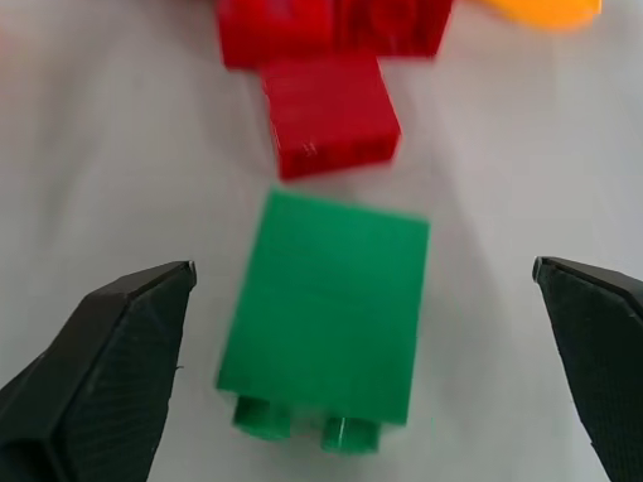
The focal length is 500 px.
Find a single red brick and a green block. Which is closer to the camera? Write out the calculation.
Single red brick: pixel (329, 115), depth ≈ 13.9 cm
Green block: pixel (324, 313), depth ≈ 10.1 cm
Compare the depths: 10.1 < 13.9
Closer: green block
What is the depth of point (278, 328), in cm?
9.8
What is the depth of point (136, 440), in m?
0.072
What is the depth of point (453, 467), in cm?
11.2
